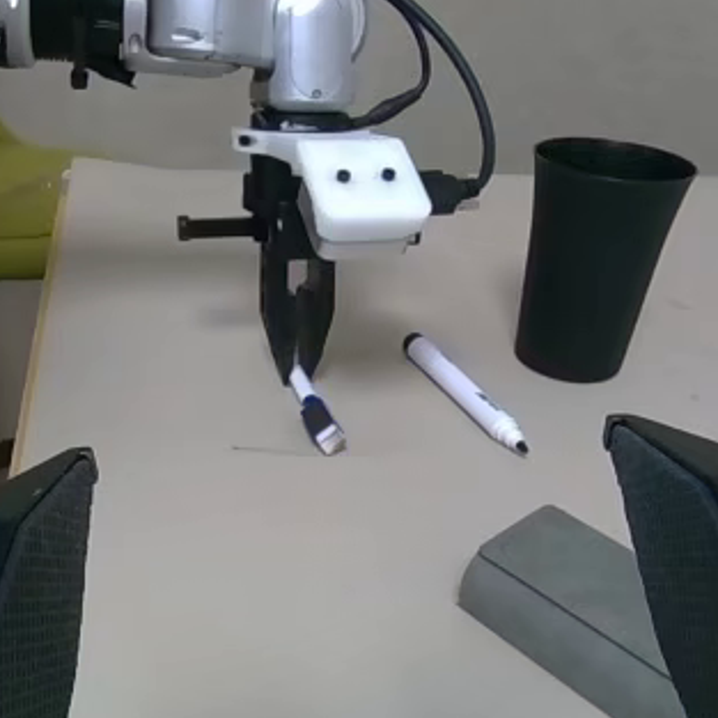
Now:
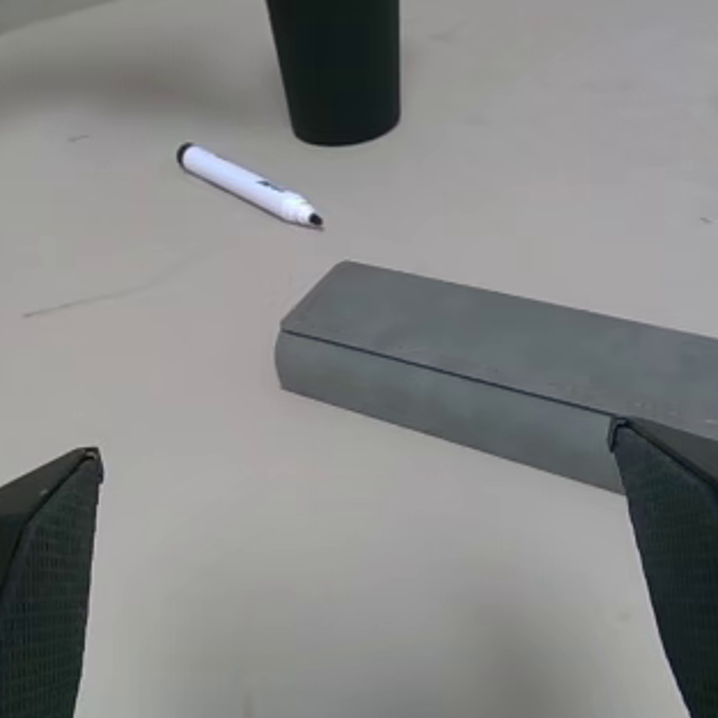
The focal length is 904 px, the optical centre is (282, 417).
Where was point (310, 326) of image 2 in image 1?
[507, 560]
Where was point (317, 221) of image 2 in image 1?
[523, 449]
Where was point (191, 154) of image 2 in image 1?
[418, 345]
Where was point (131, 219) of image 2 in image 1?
[348, 387]
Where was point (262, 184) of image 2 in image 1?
[480, 397]
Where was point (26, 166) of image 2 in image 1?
hidden
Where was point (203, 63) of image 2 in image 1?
[443, 257]
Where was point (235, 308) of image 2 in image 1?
[427, 508]
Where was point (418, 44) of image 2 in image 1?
[651, 304]
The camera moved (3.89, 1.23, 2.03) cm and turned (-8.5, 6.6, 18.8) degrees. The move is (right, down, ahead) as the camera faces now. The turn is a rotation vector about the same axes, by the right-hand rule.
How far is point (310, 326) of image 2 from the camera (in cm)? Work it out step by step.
Same point in image 1: (507, 560)
Lens distortion: small
Without the rotation = (507, 560) rotated by (8.5, -6.6, -18.8) degrees = (411, 364)
Parallax in x = 411 − 310 = 101 px
Pixels from centre = 411 − 282 = 129 px
Depth = (focal length × move right − pixels from centre × move ahead) / parallax = (904 × 3.89 − 129 × 2.03) / 101 = (3516.56 − 261.87) / 101 = 3254.69 / 101 = 32.2 cm
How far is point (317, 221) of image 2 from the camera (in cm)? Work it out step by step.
Same point in image 1: (523, 449)
Lens distortion: small
Without the rotation = (523, 449) rotated by (8.5, -6.6, -18.8) degrees = (394, 256)
Parallax in x = 394 − 317 = 77 px
Pixels from centre = 394 − 282 = 112 px
Depth = (focal length × move right − pixels from centre × move ahead) / parallax = (904 × 3.89 − 112 × 2.03) / 77 = (3516.56 − 227.36) / 77 = 3289.2 / 77 = 42.7 cm
